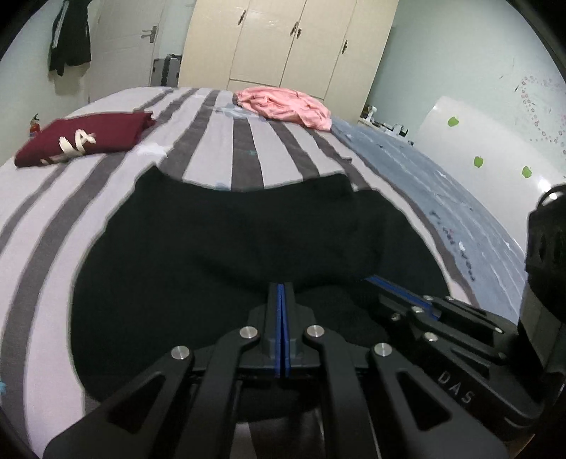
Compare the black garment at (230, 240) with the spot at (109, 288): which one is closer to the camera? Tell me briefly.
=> The spot at (109, 288) is the nearer one.
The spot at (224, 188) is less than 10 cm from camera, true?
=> no
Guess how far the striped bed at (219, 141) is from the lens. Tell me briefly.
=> It's roughly 35.9 cm from the lens.
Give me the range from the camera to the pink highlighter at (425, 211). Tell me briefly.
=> No pink highlighter in view, so I can't say.
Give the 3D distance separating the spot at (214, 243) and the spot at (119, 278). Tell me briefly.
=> I get 6.1 cm.
